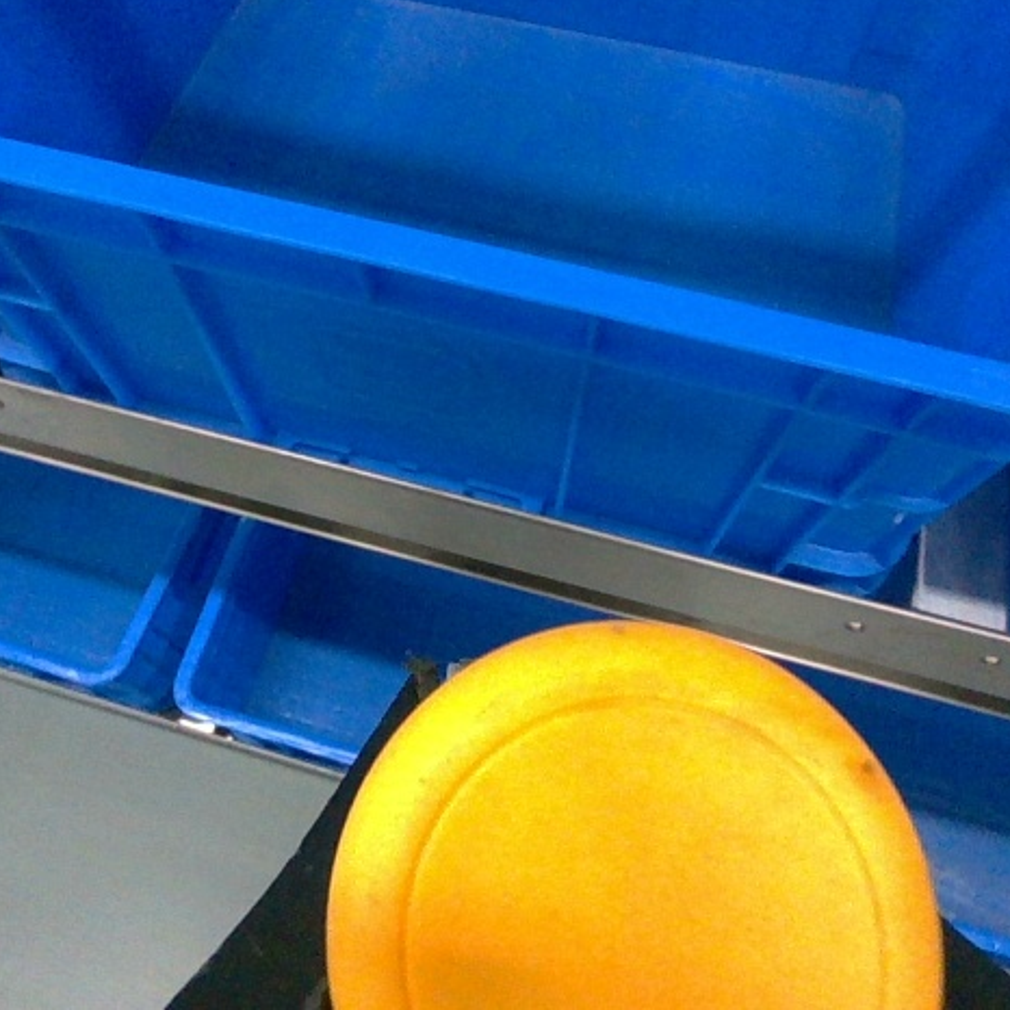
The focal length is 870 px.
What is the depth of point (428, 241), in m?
0.231
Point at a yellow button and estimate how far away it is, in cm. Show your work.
Position in the image: (638, 829)
Edge pixels: (347, 814), (909, 814)
Size in pixels = 909 - 347 = 562 px
Actual size: about 4.2 cm
Distance from the camera = focal length * actual size / size in pixels = 870 * 4.2 / 562 = 6.5 cm
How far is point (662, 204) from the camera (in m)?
0.461
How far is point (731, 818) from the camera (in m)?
0.063
